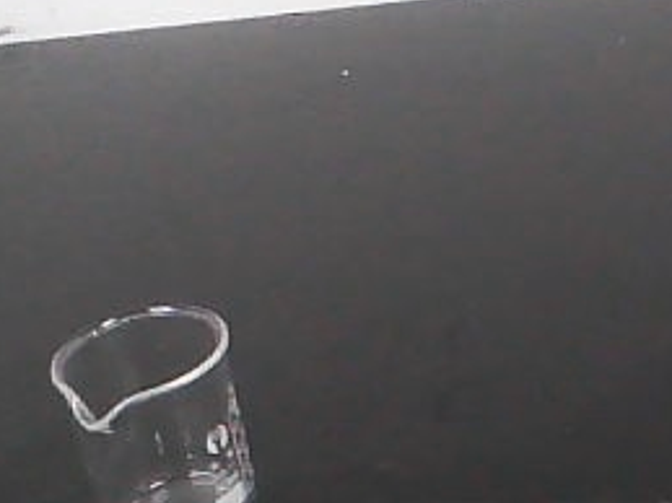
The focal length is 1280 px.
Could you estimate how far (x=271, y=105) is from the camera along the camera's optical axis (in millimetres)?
737

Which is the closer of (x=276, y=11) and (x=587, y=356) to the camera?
(x=587, y=356)

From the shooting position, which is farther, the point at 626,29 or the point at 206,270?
the point at 626,29

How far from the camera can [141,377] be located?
0.45m

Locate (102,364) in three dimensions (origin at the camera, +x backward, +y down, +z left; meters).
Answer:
(-0.441, 0.037, 0.076)

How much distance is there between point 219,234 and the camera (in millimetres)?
593

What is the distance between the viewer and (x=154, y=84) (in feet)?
2.65

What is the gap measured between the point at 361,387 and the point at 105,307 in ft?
0.47

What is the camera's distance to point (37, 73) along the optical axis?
0.86 meters

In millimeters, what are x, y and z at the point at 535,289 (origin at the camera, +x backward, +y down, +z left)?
(-497, 15, -78)

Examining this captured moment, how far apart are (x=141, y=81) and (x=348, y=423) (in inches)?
16.84

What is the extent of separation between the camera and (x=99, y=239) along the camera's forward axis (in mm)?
614

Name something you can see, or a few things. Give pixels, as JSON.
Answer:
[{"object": "beaker", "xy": [159, 434]}]

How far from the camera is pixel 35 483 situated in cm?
44.4

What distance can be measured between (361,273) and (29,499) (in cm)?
16.3

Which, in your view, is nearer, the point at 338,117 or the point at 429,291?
the point at 429,291

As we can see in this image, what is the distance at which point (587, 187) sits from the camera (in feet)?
1.85

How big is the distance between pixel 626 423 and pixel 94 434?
166 millimetres
